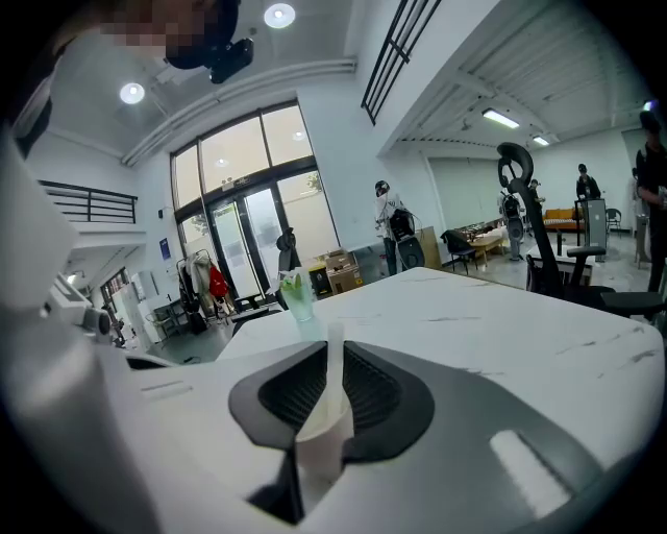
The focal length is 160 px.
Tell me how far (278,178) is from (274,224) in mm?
938

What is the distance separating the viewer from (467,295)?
290mm

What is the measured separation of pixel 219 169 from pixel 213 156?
16.91 inches

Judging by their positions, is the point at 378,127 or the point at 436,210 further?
the point at 436,210

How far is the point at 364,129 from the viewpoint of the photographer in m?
2.56

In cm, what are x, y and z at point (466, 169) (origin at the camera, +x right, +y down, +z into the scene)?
(320.2, -233.1, 281.3)

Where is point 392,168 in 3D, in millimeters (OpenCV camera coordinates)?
(1130, -1901, 2713)

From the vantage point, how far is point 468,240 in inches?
111.00

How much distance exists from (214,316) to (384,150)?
503.3 centimetres

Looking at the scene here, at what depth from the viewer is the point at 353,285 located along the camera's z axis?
224.1cm

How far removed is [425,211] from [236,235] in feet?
12.89

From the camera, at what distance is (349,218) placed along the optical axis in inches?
113.22

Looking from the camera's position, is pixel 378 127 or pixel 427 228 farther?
pixel 427 228

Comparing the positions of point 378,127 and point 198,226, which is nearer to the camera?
point 378,127

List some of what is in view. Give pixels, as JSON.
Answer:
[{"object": "blue wall sign", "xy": [166, 247]}]

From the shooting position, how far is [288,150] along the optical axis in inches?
109.07

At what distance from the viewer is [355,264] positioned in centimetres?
243.3

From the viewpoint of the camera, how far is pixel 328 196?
2.82m
